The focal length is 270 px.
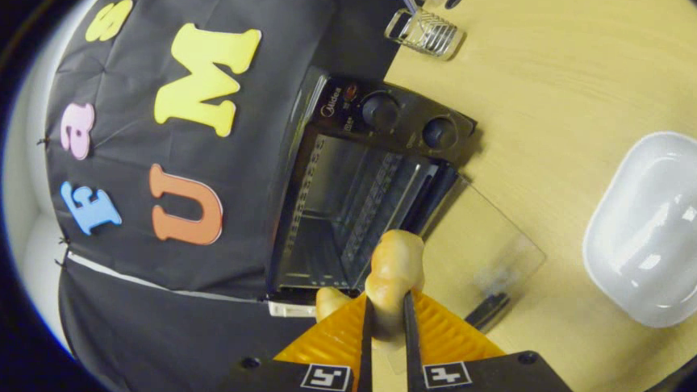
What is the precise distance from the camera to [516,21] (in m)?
0.214

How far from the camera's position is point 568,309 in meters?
0.137

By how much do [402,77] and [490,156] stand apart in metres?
0.337

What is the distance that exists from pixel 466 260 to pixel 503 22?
1.242 feet

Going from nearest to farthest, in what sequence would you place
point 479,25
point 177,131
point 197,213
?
point 479,25
point 177,131
point 197,213

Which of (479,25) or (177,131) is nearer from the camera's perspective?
(479,25)

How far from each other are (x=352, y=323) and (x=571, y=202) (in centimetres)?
20.5

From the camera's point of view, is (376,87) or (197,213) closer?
(376,87)

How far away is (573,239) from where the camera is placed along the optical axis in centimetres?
15.2

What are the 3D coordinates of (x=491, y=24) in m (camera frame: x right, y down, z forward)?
(0.200, -0.295, 0.258)

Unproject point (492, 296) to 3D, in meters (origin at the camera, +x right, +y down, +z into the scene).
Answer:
(0.146, 0.121, 0.220)

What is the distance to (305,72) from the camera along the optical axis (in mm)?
620

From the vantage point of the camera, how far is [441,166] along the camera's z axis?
301 millimetres

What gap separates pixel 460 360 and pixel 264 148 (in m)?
0.751

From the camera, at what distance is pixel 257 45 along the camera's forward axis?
21.99 inches

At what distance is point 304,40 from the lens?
56.8 cm

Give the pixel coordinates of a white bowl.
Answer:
[670,224]

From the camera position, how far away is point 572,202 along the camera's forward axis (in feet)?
0.521

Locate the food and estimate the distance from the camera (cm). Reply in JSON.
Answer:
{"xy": [395, 269], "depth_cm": 13.6}
